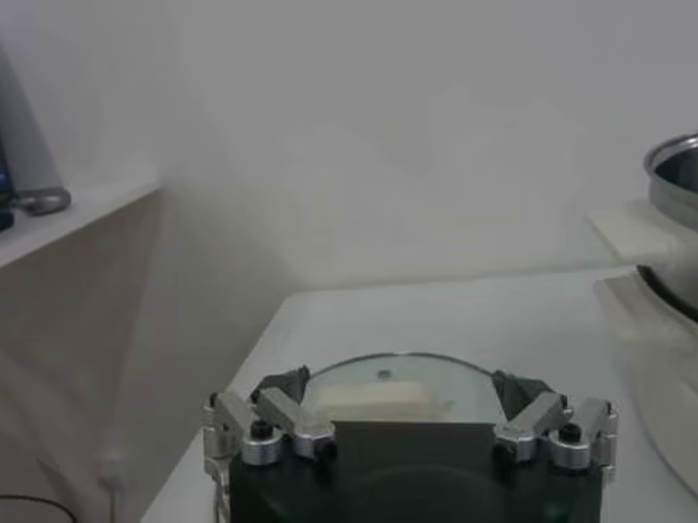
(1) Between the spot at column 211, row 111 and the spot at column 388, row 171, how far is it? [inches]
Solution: 10.4 in
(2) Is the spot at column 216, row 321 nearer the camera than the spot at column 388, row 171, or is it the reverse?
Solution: the spot at column 388, row 171
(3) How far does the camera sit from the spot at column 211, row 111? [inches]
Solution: 26.7 in
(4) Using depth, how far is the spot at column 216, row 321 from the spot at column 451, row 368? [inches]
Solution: 18.1 in
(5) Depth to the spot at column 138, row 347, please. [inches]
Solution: 34.1 in
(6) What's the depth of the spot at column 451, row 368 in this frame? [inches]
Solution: 19.0 in
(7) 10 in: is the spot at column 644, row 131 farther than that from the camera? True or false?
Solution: true
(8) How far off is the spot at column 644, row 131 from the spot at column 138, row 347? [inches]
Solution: 34.0 in
